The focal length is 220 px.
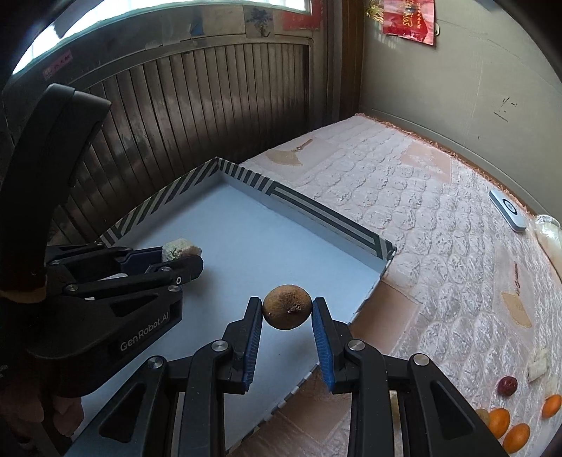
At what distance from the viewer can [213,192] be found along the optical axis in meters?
0.250

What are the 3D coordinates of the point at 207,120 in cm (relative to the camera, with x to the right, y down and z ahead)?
(-13.5, -23.1, 32.1)

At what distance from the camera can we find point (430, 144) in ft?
1.190

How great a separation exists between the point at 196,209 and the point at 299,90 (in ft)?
1.415

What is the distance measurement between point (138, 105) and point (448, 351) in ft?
1.520

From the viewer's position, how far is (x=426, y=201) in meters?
0.236

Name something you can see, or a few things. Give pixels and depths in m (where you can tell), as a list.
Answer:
- quilted mattress (404,197): 0.240 m
- dark red fruit (508,386)
- brown kiwi (287,307): 0.109 m
- white remote (508,209)

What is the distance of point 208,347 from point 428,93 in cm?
74.7

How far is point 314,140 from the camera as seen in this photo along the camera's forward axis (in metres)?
0.341

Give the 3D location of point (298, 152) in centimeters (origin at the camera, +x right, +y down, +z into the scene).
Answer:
(2.4, -15.2, 31.3)

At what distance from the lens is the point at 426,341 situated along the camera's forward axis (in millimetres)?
133

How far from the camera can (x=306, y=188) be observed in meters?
0.251

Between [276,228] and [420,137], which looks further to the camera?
[420,137]

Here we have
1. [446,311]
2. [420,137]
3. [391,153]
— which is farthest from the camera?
[420,137]

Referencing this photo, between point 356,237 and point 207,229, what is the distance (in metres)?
0.144

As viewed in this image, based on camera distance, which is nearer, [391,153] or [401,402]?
[401,402]

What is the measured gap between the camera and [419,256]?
0.603ft

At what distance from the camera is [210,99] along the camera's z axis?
299 mm
